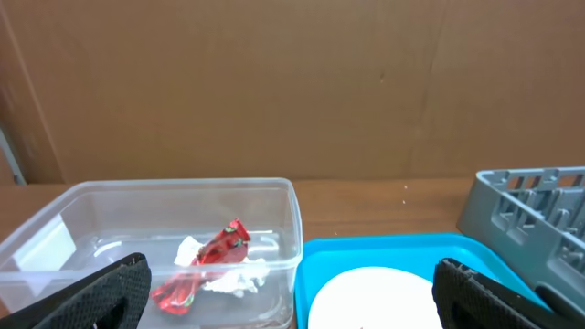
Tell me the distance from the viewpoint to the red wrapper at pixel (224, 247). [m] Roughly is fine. 0.37m.
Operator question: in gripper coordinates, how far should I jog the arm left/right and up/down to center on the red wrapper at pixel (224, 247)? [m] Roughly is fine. Left 0.09m; down 0.18m.
